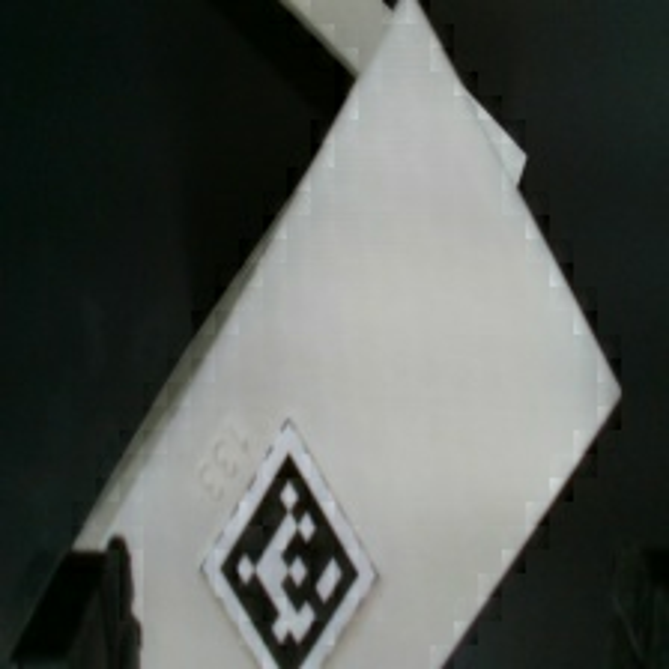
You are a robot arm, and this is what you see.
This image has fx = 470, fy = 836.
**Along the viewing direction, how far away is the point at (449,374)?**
I'd say 0.088m.

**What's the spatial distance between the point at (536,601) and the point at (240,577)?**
It's about 0.249m.

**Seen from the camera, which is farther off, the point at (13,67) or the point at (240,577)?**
The point at (13,67), by depth.

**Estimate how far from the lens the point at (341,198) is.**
Estimated at 0.085m.

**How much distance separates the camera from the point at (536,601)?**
The depth is 0.289m.

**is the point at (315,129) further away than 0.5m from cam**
no

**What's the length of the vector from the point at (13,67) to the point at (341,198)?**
roughly 0.234m

